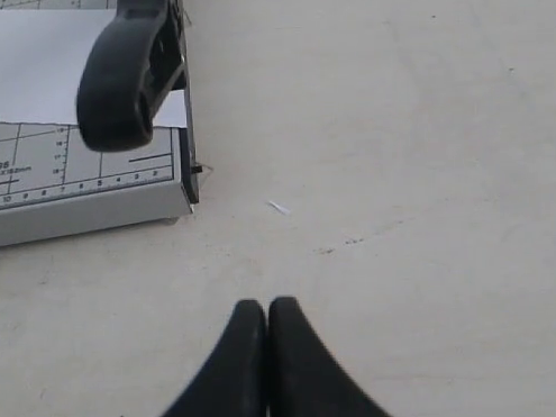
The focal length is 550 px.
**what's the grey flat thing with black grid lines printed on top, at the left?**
Looks like a paper trimmer or cutter.

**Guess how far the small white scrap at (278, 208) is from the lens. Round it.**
Depth: 32 centimeters.

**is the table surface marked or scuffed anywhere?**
Yes, there are some dark marks on the tabletop.

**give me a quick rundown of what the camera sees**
A pale, worn tabletop fills most of the view, with a grey gridded device at the upper left that has a white sheet on it and a thick black handle above. A tiny white scrap lies on the table near the middle. Dark gripper fingers poke in from the bottom edge.

